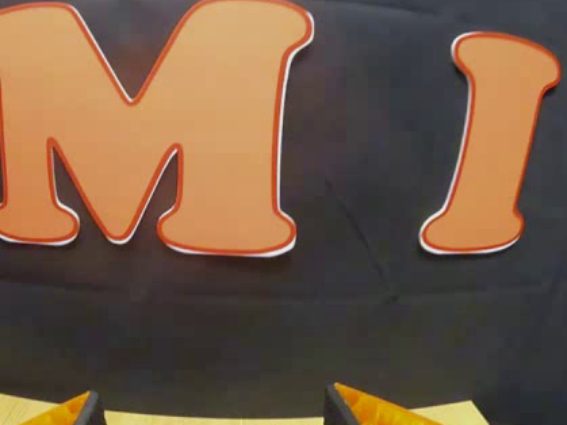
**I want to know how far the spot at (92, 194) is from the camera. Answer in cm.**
42.7

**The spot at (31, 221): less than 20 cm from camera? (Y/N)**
N

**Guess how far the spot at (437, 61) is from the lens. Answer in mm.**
420

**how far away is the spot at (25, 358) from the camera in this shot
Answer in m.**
0.538

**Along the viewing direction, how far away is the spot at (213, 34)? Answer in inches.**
15.0

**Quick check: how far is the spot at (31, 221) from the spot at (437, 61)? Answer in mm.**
495

